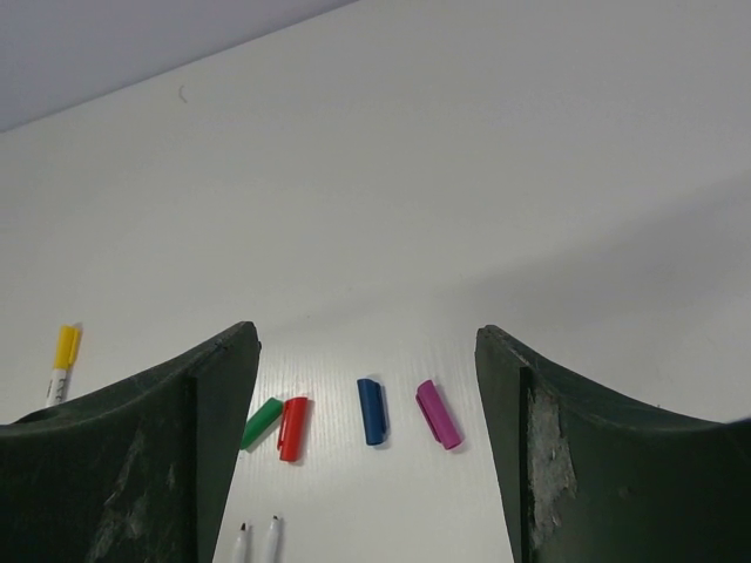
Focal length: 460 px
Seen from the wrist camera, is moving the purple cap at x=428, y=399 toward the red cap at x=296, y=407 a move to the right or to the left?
Left.

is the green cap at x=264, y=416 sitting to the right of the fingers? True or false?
False.

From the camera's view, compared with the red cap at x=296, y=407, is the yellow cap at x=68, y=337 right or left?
Left.

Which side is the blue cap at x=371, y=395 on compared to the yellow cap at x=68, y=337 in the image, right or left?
Right.

